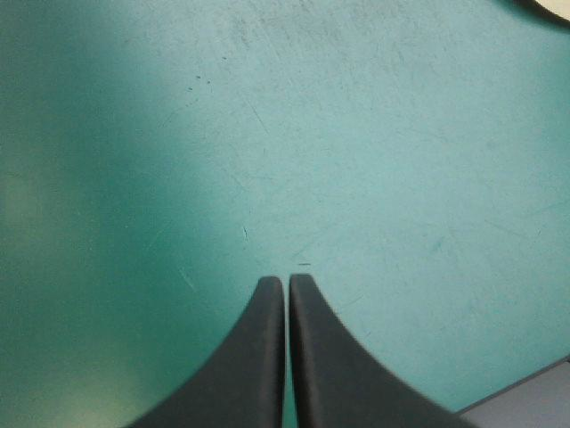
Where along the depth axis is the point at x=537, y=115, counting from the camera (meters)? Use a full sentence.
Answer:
The point at x=537, y=115 appears at a camera distance of 0.372 m.
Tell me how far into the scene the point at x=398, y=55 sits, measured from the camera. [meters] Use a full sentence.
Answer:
In this image, the depth of the point at x=398, y=55 is roughly 0.397 m.
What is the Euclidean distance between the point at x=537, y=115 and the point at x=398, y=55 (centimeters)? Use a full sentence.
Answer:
The point at x=398, y=55 lies at a distance from the point at x=537, y=115 of about 12.6 cm.
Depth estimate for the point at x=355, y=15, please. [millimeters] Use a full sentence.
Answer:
The point at x=355, y=15 lies at roughly 414 mm from the camera.
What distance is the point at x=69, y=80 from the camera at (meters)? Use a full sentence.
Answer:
The camera sees the point at x=69, y=80 at a depth of 0.394 m.
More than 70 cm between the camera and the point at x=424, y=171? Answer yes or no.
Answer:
No.
